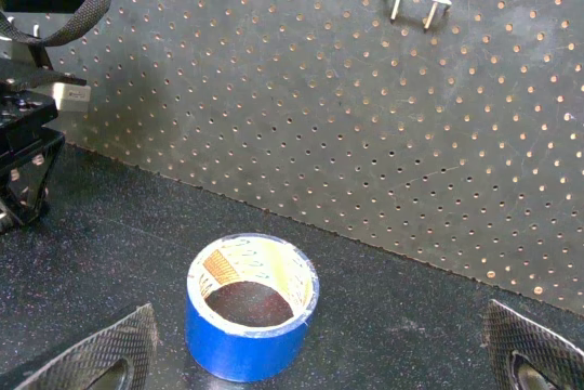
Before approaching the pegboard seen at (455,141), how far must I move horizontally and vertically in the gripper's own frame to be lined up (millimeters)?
right 118 millimeters / down 32 millimeters
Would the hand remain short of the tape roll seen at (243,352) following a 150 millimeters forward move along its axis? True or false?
false
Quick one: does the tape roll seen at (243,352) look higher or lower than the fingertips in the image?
lower
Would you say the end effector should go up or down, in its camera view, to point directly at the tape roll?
down
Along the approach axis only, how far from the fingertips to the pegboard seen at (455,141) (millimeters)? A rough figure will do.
~235 millimeters
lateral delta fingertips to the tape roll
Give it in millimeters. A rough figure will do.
left 48 millimeters
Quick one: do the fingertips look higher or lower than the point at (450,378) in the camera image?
higher
